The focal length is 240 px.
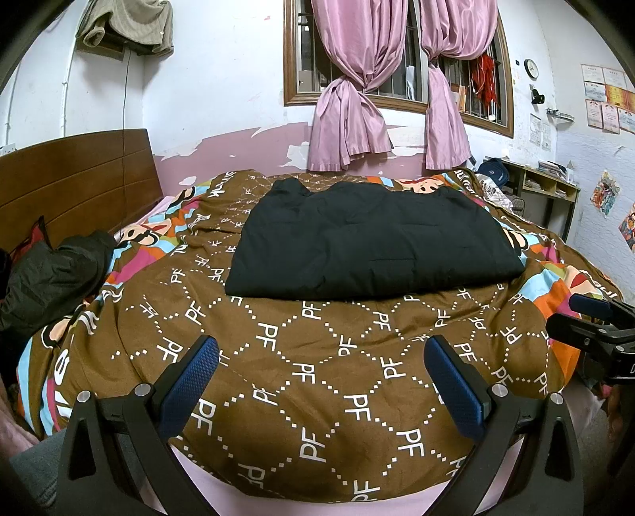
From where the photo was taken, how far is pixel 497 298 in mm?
341

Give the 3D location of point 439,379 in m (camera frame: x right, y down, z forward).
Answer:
(0.053, 0.051, 0.090)

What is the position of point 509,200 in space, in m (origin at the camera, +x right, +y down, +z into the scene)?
(1.087, -0.380, 1.043)

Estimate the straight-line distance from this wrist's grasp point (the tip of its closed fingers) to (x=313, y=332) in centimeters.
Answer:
15.8

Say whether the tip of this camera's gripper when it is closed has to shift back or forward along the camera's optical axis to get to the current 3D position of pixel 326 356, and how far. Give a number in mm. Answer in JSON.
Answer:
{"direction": "forward", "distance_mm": 128}

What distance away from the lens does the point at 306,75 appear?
3.528 ft

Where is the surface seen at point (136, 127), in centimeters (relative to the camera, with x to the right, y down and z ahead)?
(-103.2, -77.7, 88.3)

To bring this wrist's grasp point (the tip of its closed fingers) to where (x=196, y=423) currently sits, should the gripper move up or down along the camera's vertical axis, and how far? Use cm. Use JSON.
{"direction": "down", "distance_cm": 9.9}

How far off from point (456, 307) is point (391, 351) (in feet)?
0.47

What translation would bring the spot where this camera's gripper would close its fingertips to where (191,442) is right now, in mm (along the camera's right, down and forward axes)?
(-108, 111, 8)

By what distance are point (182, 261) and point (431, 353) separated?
1.371ft

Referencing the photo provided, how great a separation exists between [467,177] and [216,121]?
146.7cm

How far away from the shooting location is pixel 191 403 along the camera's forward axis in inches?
3.01

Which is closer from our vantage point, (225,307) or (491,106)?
(225,307)

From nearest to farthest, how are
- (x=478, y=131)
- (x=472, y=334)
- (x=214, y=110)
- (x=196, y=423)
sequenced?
(x=196, y=423) < (x=472, y=334) < (x=214, y=110) < (x=478, y=131)

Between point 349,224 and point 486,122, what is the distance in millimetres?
1732

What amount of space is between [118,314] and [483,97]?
2.15 meters

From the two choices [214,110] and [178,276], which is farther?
[214,110]

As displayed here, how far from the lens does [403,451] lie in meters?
0.16

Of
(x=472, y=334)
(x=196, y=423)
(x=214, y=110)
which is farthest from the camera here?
(x=214, y=110)

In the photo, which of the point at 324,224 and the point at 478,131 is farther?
the point at 478,131

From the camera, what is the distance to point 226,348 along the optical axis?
0.24 m

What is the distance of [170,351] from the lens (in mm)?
200

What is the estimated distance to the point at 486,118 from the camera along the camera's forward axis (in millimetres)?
1207

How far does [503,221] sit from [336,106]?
3.343ft

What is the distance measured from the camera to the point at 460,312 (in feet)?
1.05

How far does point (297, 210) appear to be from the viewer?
0.36 metres
